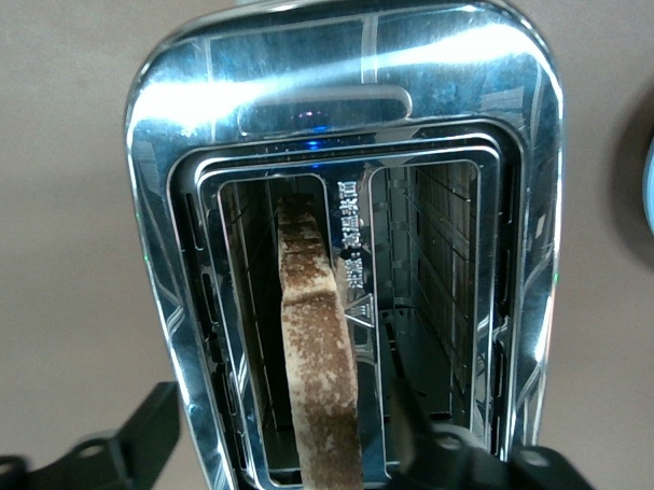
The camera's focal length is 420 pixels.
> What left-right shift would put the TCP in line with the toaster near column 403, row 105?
Right by 3.9 cm
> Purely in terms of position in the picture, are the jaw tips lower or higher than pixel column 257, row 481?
Higher
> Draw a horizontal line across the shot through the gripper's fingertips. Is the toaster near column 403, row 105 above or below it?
Above
